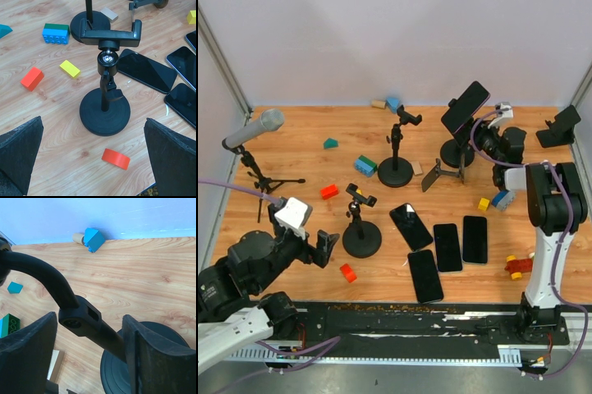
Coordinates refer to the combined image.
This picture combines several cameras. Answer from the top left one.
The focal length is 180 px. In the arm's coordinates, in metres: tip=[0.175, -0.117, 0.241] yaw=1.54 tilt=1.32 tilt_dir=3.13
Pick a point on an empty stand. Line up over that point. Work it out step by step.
Empty stand: at (105, 110)
Going straight down, the gripper lands at: (98, 155)
Error right in the picture ≈ 0.014 m
Error up in the picture ≈ 0.087 m
Picture right, in the arm's axes = (cos(yaw), sin(yaw)) = (cos(1.54), sin(1.54)) = (0.031, 1.000)
Picture up, in the arm's axes = (-sin(yaw), cos(yaw)) = (-1.000, 0.031)
Move = error right × picture right + error up × picture up = 0.014 × (0.031, 1.000) + 0.087 × (-1.000, 0.031) = (-0.087, 0.017) m
Goal = tip + move = (0.175, -0.117) + (-0.087, 0.017) = (0.088, -0.100) m
Length of the move = √((-0.087)² + 0.017²) = 0.089 m
Already lined up (within 0.02 m)? 0.089 ≥ 0.02, so no
